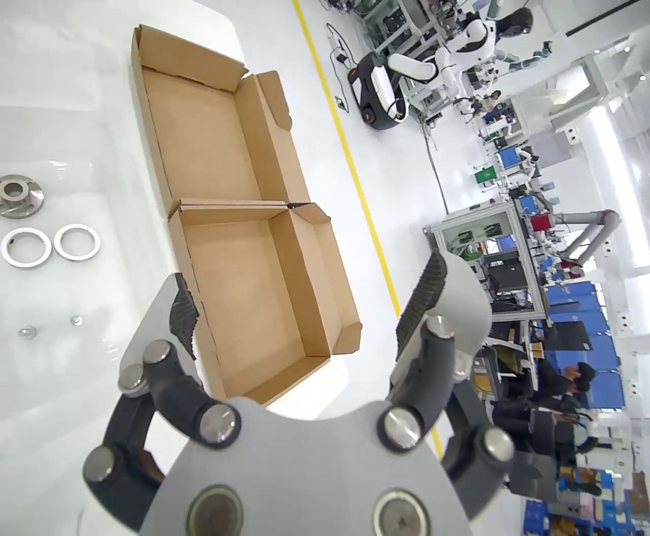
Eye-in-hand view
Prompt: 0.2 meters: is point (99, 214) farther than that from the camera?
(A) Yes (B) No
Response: A

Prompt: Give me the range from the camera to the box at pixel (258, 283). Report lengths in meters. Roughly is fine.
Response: 0.5 meters

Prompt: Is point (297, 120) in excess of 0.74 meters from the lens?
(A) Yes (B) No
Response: A

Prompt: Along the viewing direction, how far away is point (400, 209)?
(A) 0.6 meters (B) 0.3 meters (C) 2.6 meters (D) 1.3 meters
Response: C

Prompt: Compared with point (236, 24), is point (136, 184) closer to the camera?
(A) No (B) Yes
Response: B

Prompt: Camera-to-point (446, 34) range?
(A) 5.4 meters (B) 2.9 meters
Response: B

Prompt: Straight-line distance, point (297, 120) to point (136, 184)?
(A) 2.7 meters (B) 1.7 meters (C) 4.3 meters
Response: B

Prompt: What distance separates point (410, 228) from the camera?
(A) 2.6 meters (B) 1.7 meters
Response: A

